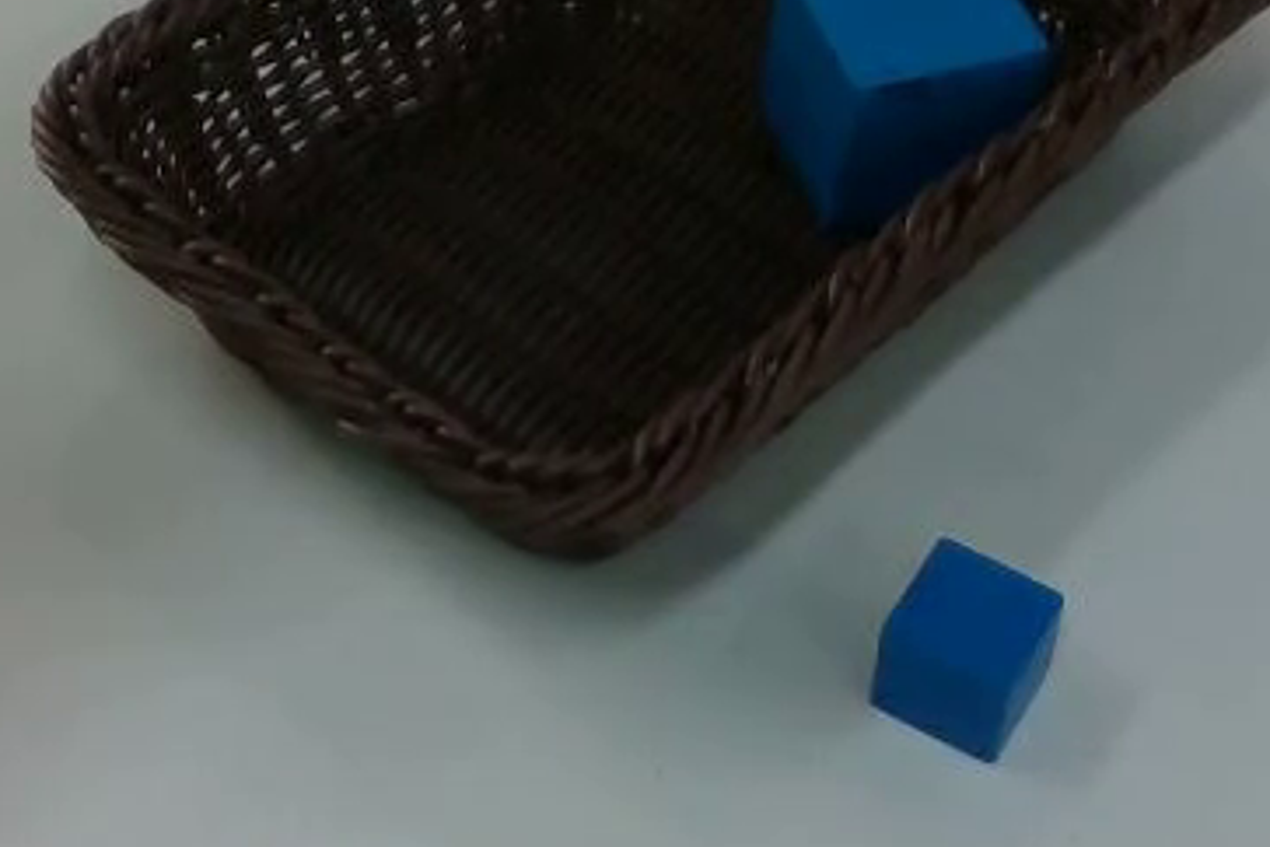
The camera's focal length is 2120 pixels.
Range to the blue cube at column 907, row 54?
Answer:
20.2 in
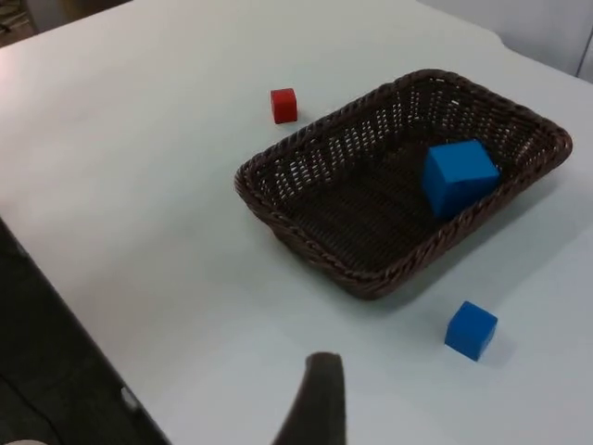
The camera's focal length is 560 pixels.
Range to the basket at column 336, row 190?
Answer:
23.3 in
